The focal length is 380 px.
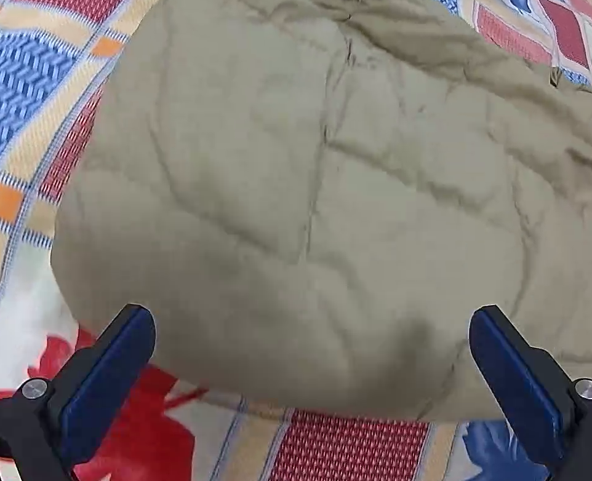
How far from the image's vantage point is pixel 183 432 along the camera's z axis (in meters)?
0.177

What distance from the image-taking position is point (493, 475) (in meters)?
0.223

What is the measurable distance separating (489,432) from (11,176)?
0.350m

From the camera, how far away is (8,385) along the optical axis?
14.8cm

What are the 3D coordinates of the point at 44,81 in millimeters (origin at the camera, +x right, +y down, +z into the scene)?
(-159, -93, 184)

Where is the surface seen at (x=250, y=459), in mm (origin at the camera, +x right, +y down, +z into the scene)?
(-26, 121, 184)

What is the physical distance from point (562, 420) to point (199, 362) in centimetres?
12.9

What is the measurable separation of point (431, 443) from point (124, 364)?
8.29 inches

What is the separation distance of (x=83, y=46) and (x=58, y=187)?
0.336ft

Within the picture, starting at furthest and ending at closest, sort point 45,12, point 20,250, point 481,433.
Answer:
point 481,433 → point 45,12 → point 20,250

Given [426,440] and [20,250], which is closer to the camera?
[20,250]

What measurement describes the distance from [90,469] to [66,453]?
0.140 metres

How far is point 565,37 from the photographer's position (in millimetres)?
432

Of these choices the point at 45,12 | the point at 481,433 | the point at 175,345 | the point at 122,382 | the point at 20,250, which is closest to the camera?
the point at 122,382

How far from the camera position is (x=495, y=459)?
228 millimetres

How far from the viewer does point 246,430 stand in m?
0.188

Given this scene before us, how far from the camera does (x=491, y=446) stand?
23.1cm

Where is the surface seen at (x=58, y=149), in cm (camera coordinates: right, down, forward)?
(-13.1, -4.6, 17.5)

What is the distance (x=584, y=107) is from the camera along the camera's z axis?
0.287 m

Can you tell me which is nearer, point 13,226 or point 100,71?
point 13,226

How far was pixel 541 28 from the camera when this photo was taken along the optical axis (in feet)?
1.328

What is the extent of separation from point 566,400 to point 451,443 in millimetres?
194

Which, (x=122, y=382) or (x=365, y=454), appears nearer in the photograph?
(x=122, y=382)
